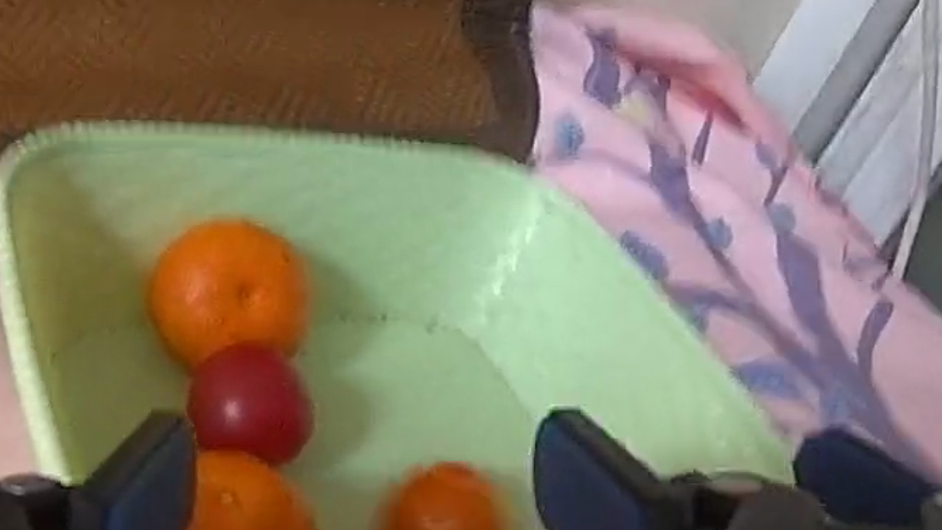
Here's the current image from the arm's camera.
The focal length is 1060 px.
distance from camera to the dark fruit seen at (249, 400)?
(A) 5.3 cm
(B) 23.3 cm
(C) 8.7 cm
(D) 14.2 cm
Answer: (B)
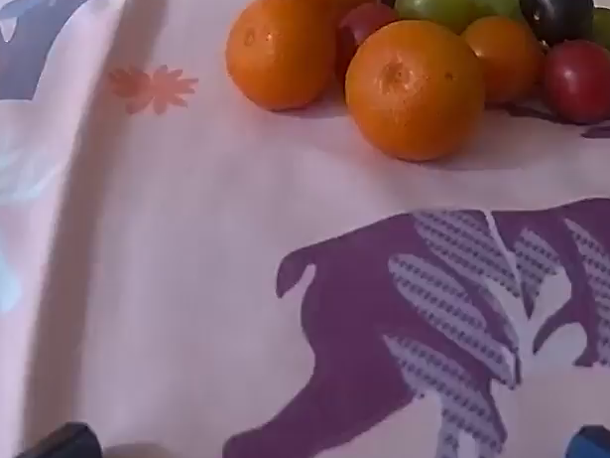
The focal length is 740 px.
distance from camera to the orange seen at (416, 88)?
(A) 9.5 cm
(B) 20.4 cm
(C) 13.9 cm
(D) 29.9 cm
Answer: (B)
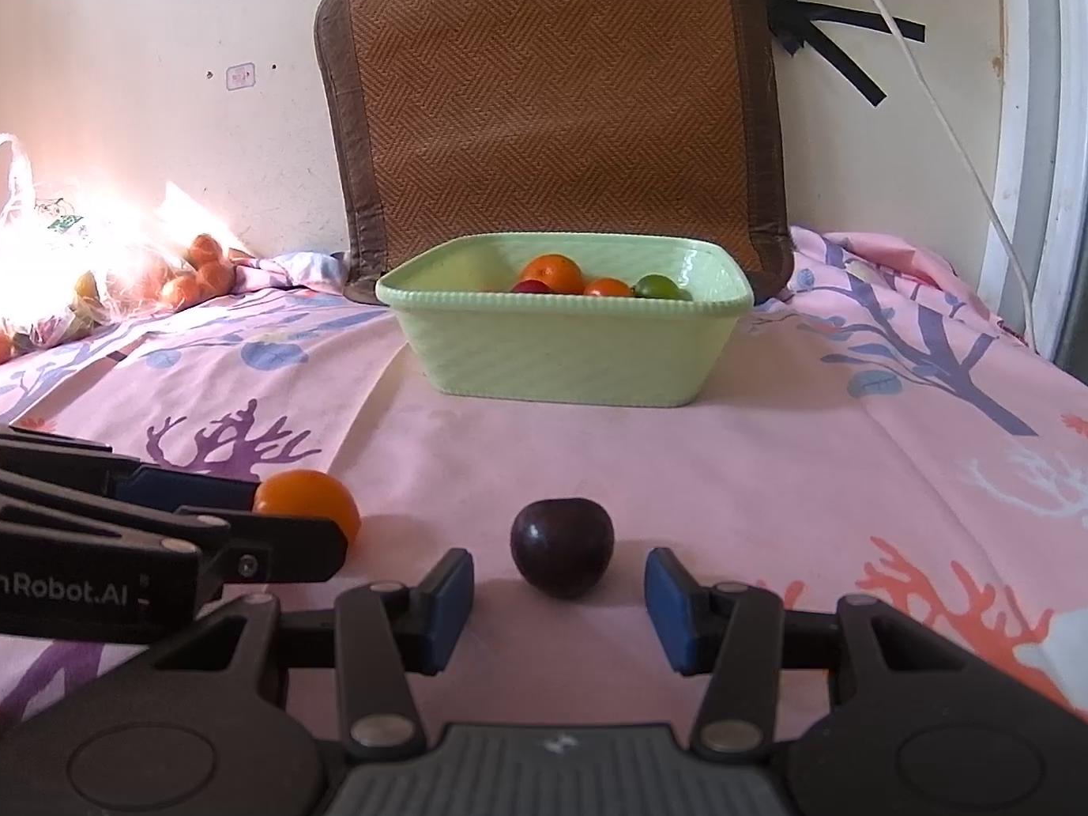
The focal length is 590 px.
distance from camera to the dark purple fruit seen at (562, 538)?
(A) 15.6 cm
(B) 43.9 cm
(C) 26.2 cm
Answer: (A)
